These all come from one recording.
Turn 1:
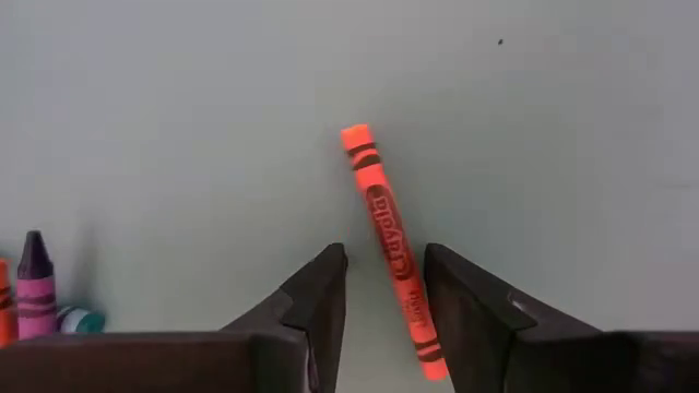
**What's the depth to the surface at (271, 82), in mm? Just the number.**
109

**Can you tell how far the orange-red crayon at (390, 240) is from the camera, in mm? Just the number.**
105

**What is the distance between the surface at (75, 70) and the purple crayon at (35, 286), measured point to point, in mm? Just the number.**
67

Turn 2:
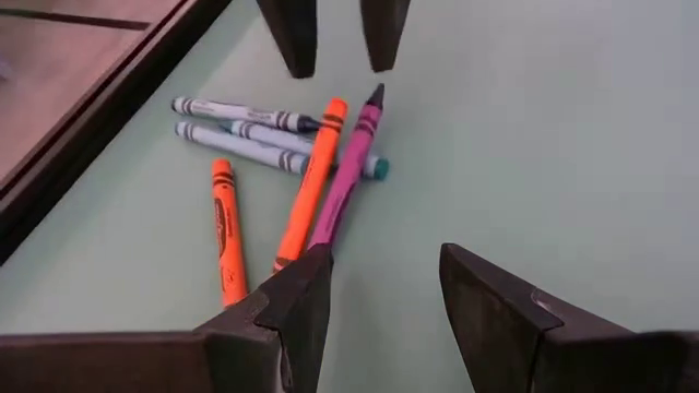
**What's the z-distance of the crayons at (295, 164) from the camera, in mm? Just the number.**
152

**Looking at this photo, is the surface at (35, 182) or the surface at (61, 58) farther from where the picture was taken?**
surface at (61, 58)

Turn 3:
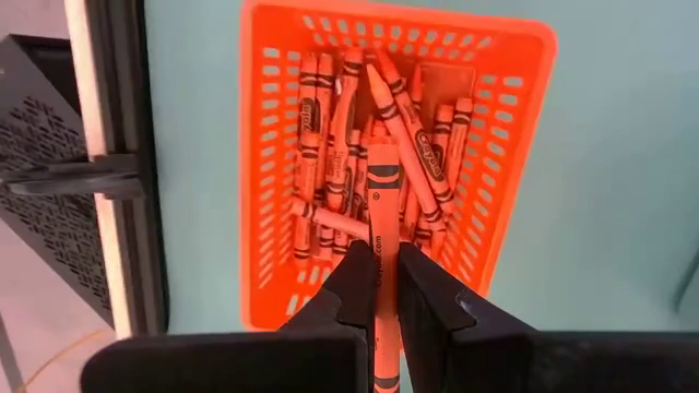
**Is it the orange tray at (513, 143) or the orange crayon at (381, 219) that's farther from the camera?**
orange tray

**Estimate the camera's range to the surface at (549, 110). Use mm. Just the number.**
189

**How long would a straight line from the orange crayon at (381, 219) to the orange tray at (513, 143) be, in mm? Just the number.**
81

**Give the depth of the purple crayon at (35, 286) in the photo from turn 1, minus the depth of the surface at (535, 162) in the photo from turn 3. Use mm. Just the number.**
-99

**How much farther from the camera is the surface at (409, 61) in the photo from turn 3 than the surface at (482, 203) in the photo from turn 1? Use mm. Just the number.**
70

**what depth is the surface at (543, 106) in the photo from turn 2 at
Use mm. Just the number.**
147

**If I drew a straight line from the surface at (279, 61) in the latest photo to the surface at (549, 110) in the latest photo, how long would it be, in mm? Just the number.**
143

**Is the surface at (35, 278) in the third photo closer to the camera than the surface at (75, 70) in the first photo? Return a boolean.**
false

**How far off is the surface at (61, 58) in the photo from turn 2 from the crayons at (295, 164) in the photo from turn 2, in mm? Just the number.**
2445

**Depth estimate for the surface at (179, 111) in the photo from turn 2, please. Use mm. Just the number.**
191

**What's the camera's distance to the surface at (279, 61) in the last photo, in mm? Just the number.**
158

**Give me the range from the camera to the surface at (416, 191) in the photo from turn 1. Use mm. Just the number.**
109

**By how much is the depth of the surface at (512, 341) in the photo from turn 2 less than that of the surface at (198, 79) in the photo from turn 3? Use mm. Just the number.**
131

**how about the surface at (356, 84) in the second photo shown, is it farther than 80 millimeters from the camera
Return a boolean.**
true

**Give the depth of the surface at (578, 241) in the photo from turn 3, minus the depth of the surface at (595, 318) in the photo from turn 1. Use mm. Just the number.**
104

